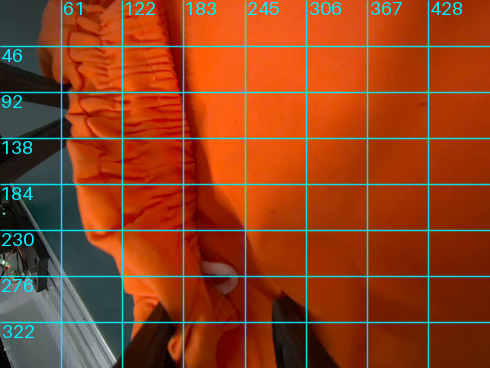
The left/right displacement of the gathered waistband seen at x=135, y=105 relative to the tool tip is 0.035 m left.
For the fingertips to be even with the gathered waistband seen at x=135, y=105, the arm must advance 0.038 m.
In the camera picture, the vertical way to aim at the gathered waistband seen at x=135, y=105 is up.
